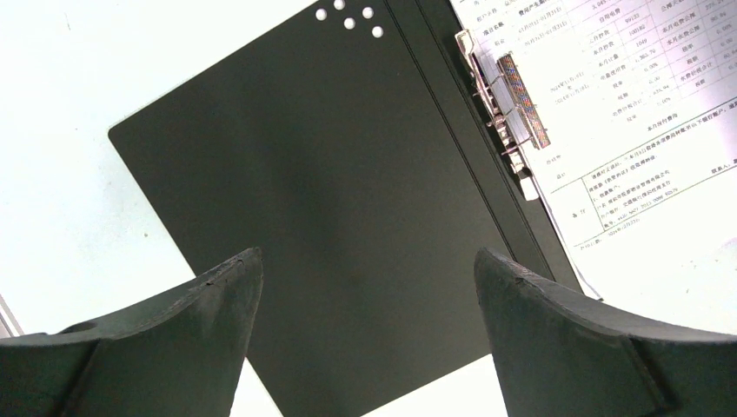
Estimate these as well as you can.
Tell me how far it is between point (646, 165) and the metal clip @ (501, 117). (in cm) approx. 11.9 centimeters
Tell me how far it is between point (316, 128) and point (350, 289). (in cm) approx. 13.1 centimeters
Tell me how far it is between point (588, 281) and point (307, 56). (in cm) approx. 28.0 centimeters
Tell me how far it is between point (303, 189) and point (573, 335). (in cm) approx. 23.9 centimeters
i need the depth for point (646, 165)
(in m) approx. 0.281 meters
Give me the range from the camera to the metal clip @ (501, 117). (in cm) approx. 27.4 centimeters
